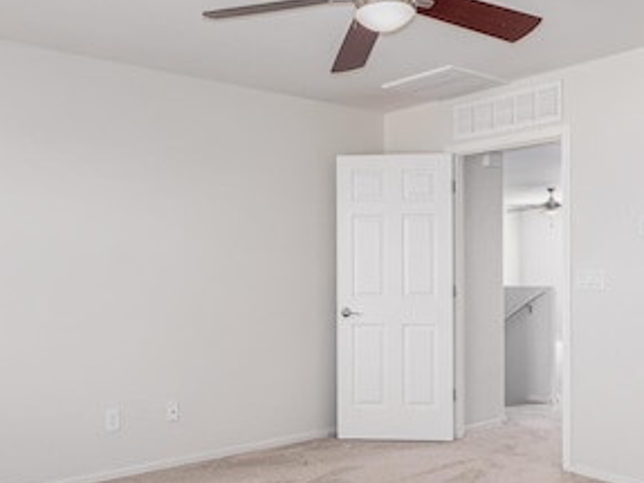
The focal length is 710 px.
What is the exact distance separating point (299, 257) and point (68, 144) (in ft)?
5.84

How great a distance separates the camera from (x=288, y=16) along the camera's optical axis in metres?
3.39

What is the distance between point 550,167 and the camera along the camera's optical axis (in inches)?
309

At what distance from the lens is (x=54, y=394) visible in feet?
12.3

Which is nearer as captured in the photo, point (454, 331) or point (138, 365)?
point (138, 365)

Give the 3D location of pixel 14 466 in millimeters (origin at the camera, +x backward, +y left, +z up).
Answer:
(-3598, 1620, -1182)

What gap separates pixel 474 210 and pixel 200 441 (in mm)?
2641

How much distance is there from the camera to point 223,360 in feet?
14.8

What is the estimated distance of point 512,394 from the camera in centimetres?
642

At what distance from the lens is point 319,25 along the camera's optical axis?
3521mm

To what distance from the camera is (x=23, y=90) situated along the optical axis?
373cm

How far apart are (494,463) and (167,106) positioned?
2947mm

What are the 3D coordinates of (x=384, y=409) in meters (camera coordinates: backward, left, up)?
(-4.96, -0.43, -1.18)

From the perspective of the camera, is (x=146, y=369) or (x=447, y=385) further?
(x=447, y=385)

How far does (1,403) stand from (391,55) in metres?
2.80

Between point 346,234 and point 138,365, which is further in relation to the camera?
point 346,234

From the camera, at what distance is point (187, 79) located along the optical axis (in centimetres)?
441

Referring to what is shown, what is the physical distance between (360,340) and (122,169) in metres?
2.04

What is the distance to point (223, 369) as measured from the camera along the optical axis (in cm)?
451

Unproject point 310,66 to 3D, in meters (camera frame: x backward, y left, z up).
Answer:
(-4.21, 0.08, 1.02)

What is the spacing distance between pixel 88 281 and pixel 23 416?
800 millimetres
